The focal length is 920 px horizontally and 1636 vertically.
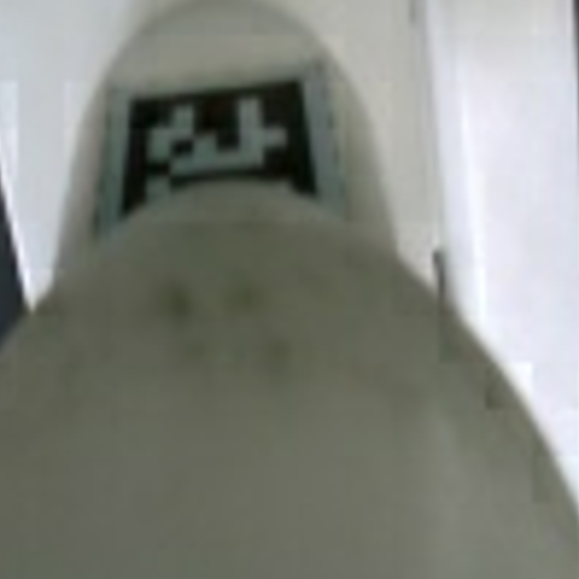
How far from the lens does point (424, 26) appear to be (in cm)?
18.9

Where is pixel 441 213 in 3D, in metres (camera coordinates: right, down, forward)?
(0.032, -0.009, 0.201)

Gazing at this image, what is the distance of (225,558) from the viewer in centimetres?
6.3

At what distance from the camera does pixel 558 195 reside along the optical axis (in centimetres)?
18.0

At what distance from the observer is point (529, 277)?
0.605ft

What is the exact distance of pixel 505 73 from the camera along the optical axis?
0.171 m

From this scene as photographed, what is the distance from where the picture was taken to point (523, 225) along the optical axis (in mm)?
181

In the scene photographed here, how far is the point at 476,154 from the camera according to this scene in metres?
0.175

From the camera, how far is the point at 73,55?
0.123 metres

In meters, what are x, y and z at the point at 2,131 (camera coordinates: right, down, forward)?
(-0.040, -0.012, 0.124)

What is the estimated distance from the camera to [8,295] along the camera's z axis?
0.200 metres
